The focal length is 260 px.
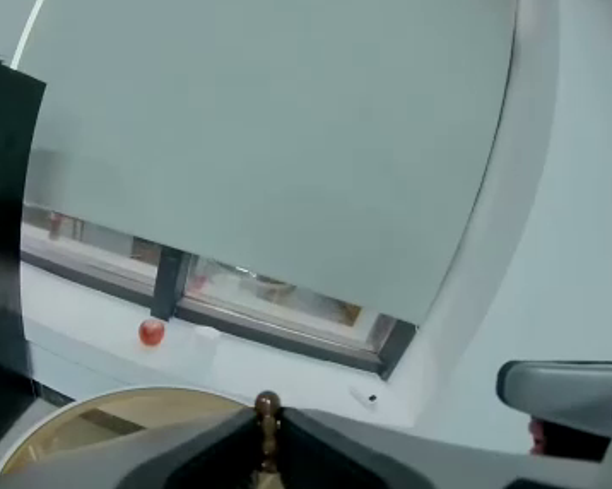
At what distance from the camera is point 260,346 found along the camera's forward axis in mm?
886

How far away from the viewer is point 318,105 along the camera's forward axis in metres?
0.71

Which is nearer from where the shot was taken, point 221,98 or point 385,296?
point 221,98

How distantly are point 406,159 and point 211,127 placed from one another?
57.6cm

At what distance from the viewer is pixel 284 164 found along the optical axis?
727mm

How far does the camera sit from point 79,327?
22.47 inches

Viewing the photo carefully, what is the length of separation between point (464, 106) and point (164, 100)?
0.93 metres

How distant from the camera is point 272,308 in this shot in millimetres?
1051

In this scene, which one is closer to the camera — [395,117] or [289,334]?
[395,117]

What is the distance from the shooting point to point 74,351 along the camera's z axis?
52.9 centimetres

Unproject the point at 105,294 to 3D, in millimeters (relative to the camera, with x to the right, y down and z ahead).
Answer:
(-748, 170, 781)

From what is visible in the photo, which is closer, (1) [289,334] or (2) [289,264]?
(2) [289,264]

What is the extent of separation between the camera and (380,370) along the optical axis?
98.8 centimetres

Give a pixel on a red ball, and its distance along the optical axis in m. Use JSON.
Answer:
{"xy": [149, 332], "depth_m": 0.636}

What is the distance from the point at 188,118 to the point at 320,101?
37.4 cm

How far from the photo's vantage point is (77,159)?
62.9 centimetres

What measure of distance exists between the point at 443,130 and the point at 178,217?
33.90 inches

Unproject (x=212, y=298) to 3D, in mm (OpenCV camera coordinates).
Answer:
(-379, 216, 988)
